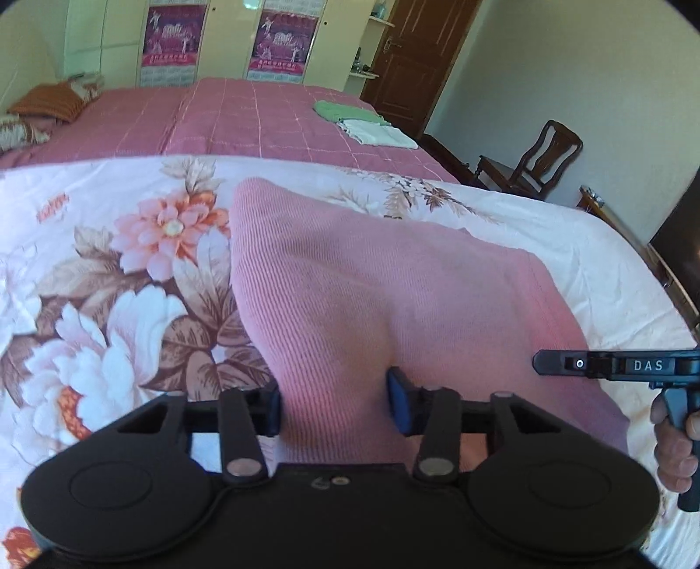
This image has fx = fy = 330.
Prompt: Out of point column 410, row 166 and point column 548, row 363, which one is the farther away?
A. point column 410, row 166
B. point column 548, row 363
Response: A

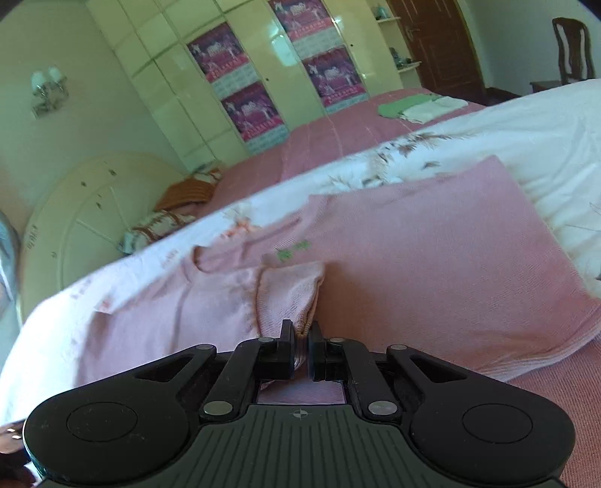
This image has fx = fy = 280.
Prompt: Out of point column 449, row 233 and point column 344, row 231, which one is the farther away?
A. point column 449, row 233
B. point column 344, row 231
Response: B

